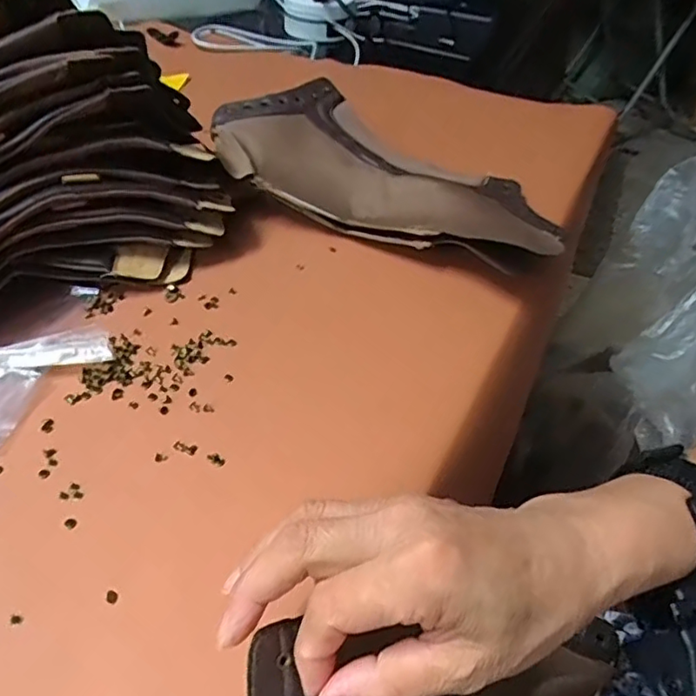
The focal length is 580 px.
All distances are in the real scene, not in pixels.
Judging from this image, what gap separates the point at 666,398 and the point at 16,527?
63.8 centimetres

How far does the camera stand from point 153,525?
0.31 m

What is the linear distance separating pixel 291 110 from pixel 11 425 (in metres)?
0.34

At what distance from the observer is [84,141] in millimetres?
395

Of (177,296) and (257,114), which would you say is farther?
(257,114)

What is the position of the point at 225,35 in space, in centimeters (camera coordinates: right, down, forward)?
(-18.2, -46.5, 85.8)

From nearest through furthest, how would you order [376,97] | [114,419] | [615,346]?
[114,419] < [376,97] < [615,346]

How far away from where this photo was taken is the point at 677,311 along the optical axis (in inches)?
23.68

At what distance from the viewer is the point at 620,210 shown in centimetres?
157.3

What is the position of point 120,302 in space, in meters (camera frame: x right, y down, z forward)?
(-0.168, -0.034, 0.427)

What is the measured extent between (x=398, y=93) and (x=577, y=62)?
1.05m

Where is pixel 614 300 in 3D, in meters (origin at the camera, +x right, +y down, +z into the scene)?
(0.367, -0.065, 0.795)

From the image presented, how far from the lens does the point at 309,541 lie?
209 millimetres

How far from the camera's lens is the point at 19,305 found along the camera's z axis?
1.389 feet

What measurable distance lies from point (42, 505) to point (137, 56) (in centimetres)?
29.5

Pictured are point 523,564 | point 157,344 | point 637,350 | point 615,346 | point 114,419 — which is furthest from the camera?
point 615,346

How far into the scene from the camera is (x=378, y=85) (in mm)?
708

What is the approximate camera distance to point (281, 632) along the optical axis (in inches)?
8.68

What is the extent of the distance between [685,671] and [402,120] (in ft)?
2.07

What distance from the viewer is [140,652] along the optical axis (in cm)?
27.6

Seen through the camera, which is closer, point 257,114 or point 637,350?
point 257,114

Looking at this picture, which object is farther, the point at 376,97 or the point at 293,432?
the point at 376,97
